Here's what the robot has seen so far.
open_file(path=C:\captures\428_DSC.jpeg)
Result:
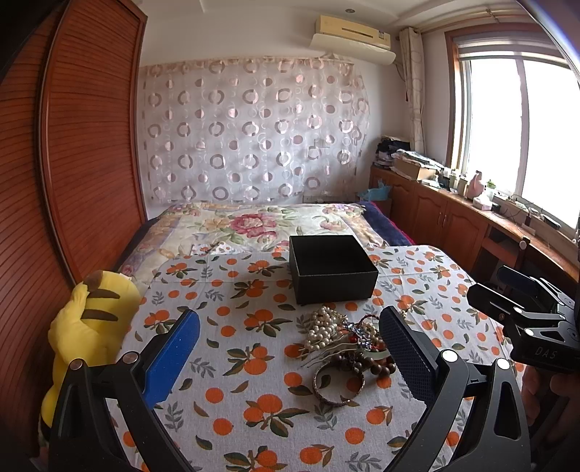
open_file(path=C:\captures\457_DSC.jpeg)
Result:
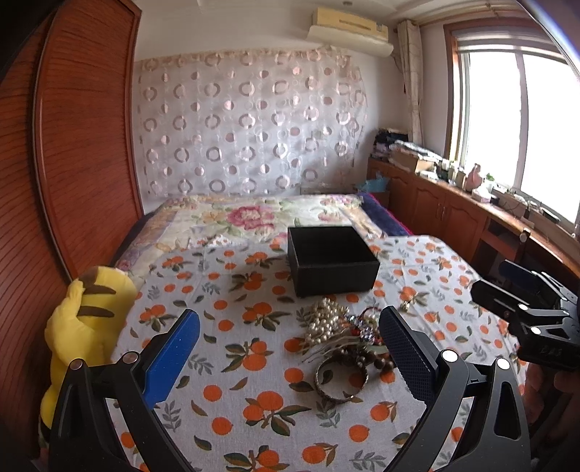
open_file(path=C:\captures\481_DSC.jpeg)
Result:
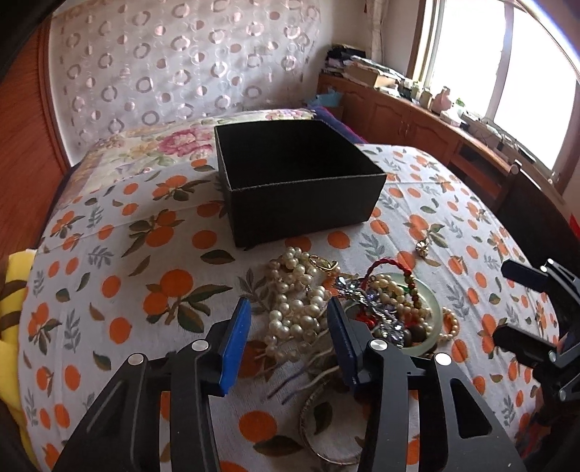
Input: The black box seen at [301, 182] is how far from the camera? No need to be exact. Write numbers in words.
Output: Fourteen centimetres.
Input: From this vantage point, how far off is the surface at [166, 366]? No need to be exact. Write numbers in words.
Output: Seven centimetres.
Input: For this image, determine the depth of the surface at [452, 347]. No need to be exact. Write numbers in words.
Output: Thirteen centimetres.
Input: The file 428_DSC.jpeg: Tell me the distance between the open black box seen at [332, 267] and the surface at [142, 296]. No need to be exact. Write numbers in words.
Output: Fifty-nine centimetres.
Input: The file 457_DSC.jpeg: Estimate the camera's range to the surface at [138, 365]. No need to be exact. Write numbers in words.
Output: Six centimetres.
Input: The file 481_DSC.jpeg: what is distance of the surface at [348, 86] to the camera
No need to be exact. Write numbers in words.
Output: One hundred forty-seven centimetres.
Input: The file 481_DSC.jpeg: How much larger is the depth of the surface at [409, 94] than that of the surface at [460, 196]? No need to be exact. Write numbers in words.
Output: One hundred centimetres.
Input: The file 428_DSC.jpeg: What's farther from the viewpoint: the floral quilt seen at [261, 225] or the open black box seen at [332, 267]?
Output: The floral quilt.
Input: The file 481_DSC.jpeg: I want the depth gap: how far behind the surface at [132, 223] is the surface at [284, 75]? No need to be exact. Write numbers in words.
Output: One hundred forty centimetres.
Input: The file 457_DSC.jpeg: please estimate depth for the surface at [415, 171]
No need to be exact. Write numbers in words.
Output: One hundred fifty-seven centimetres.
